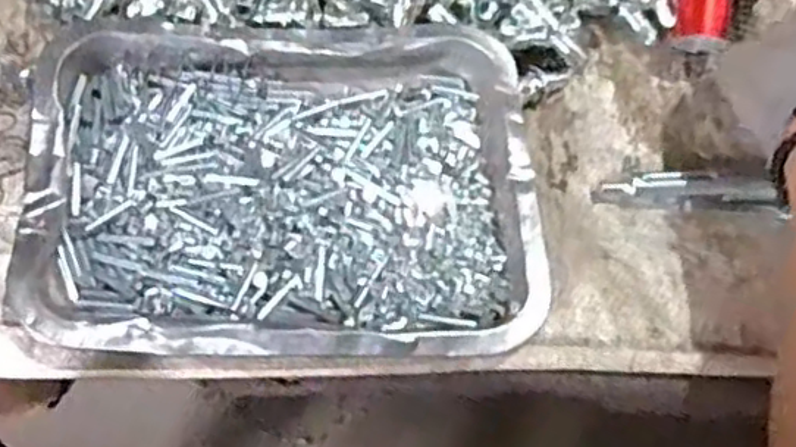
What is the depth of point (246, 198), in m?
0.418
